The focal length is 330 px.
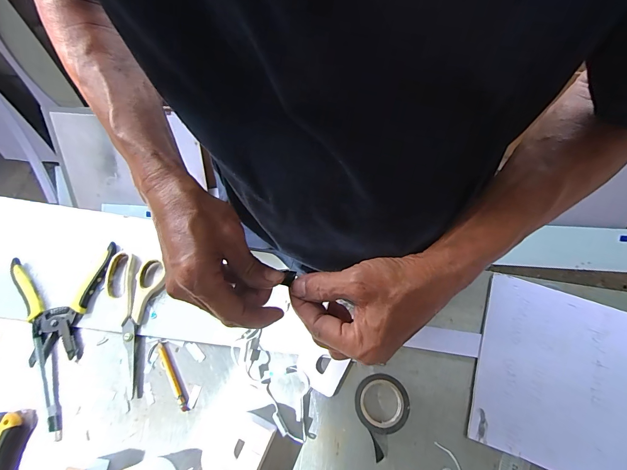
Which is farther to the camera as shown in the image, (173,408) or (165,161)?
(173,408)

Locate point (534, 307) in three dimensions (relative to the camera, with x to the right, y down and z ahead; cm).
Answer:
(28.0, 9.2, 41.8)

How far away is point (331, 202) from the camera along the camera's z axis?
27.3cm

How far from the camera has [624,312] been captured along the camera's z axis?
0.41m

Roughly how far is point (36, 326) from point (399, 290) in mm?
474

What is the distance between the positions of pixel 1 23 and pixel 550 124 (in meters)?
1.47

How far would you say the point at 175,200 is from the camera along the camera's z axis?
9.79 inches

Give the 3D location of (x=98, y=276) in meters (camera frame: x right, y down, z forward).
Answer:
(-0.299, 0.058, 0.459)

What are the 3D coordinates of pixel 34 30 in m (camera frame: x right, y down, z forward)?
(-0.873, -0.642, 1.032)

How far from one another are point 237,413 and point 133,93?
1.171ft

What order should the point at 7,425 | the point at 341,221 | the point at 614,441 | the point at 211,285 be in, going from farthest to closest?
the point at 7,425 > the point at 614,441 > the point at 341,221 > the point at 211,285

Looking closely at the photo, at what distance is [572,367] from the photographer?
0.38 m

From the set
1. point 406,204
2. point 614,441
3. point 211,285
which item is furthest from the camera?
point 614,441

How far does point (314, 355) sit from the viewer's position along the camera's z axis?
0.41m

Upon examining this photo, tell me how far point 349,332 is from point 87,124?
4.587 feet

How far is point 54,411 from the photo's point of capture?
397 millimetres

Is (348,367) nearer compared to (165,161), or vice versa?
(165,161)

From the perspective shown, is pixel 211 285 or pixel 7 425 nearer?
pixel 211 285

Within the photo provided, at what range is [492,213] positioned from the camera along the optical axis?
0.844ft

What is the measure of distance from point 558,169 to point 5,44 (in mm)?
1537

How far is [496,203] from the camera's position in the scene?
262 mm

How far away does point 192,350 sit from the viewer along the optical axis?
1.382ft

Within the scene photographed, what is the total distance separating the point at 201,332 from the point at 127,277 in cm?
13.1
